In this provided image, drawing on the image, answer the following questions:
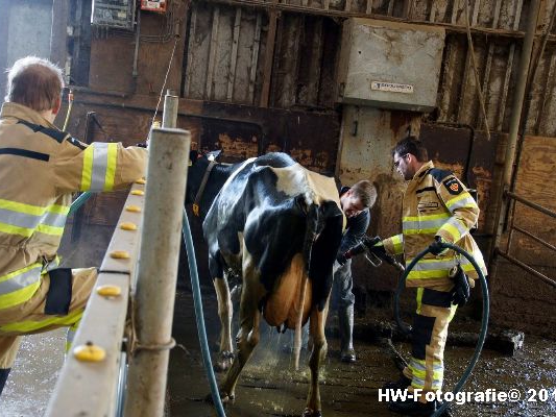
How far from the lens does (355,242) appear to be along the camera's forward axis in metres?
4.73

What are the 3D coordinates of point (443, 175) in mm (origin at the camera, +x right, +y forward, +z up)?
(1316, 4246, 261)

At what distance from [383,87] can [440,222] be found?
8.25 feet

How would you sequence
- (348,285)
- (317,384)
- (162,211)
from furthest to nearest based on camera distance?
(348,285), (317,384), (162,211)

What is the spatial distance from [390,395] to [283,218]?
6.18 ft

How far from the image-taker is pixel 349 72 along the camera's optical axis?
6208mm

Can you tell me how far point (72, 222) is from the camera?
654 cm

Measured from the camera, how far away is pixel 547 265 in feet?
23.3

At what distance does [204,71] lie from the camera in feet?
22.0

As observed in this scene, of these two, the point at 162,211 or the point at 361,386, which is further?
the point at 361,386

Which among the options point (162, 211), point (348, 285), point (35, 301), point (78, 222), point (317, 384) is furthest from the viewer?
point (78, 222)

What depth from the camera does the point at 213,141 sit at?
21.7 feet

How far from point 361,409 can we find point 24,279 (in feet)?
9.33

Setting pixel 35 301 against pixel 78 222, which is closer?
pixel 35 301

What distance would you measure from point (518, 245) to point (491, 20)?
2.95 m

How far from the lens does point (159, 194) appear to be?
1.46 metres

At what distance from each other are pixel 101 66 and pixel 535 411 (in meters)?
5.77

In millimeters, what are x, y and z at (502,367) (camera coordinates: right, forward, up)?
(2244, 5366, -1592)

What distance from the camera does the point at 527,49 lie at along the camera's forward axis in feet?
21.5

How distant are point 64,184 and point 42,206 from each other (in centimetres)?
14

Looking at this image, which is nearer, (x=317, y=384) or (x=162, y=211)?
(x=162, y=211)

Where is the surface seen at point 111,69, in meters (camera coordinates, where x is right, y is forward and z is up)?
(-2.01, 6.40, 1.68)

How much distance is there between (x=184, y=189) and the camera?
4.99 ft
